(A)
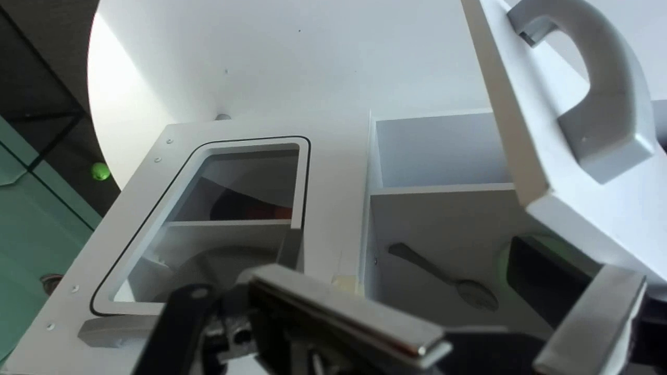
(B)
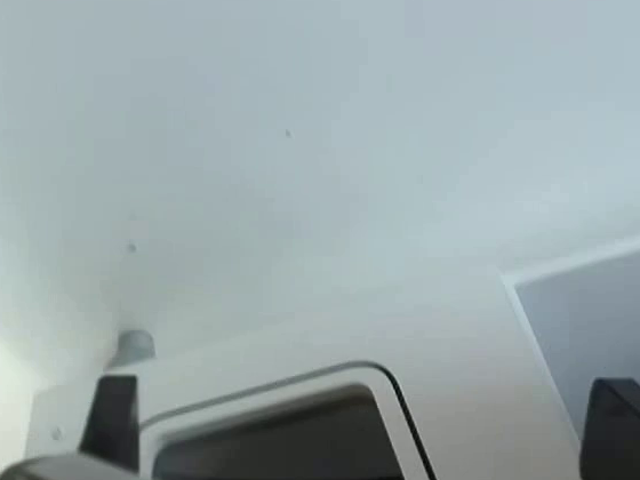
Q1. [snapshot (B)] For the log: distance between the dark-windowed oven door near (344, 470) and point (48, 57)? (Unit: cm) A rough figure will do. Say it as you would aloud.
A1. Twenty-four centimetres

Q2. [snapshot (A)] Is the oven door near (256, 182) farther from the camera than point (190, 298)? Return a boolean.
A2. True

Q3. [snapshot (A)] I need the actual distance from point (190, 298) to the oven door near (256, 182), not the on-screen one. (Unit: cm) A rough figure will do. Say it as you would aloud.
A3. Thirty-five centimetres

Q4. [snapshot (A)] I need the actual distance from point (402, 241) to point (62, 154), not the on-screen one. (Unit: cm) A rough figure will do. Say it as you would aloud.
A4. One hundred sixty-three centimetres

